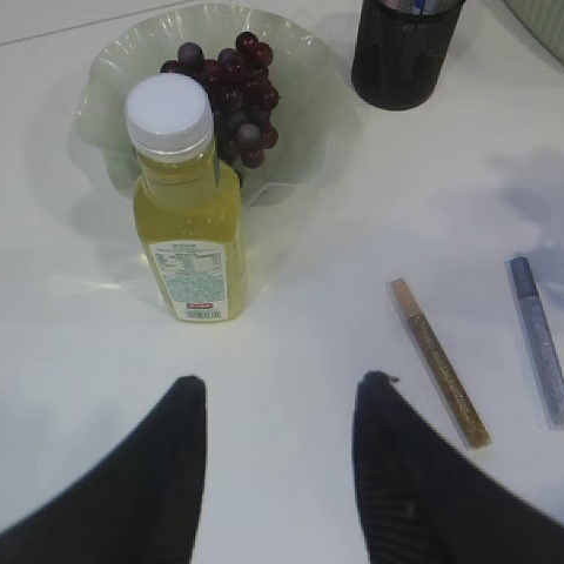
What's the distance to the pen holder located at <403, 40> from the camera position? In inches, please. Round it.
18 in.

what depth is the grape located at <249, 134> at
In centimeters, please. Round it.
44 cm.

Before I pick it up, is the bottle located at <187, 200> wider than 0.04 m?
Yes.

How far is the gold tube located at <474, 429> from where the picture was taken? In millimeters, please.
392 mm.

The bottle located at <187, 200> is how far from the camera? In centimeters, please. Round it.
31 cm.

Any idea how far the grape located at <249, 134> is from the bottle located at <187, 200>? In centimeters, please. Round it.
15 cm.

